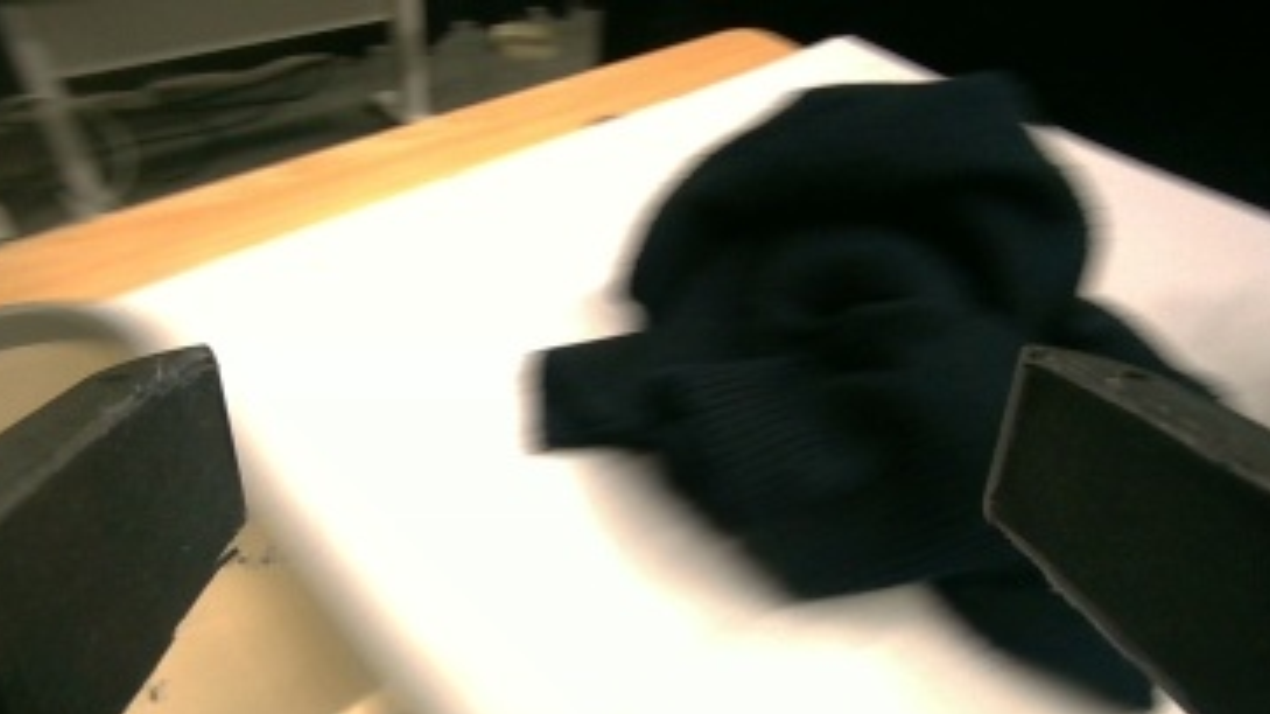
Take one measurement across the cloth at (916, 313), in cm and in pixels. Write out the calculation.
Actual size ≈ 19.5 cm
Endpoints: (822, 598), (994, 83)
Size in pixels = sqrt((994 - 822)^2 + (598 - 83)^2) = 543 px
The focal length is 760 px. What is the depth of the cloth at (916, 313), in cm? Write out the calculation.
Depth = focal length * actual size / size in pixels = 760 * 19.5 / 543 = 27.3 cm
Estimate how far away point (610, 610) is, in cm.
26.0
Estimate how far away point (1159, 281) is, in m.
0.442
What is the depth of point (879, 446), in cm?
24.3
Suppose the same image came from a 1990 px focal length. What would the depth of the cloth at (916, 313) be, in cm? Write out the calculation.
Depth = focal length * actual size / size in pixels = 1990 * 19.5 / 543 = 71.5 cm
